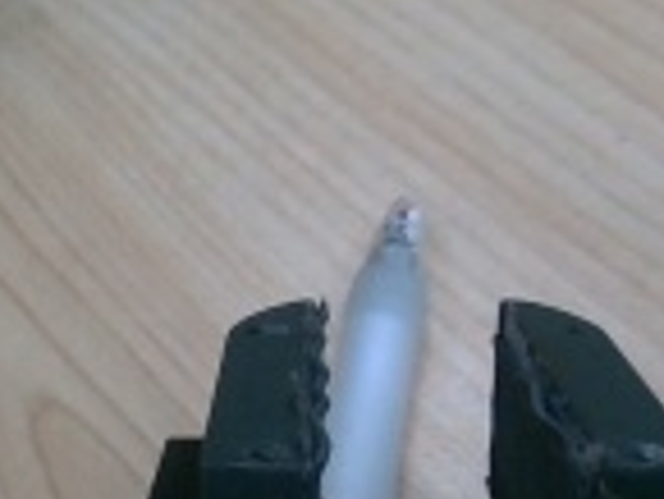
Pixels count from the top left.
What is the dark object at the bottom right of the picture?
A gripper jaw

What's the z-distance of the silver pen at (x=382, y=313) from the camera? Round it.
14 cm.

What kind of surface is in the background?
A light wood-grain surface

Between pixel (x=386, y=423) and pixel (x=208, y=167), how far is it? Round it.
6 cm.

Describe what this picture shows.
A slim, whitish pen-like object with a tapered, shiny tip sits between two dark gripper jaws above a light wood-grain surface.

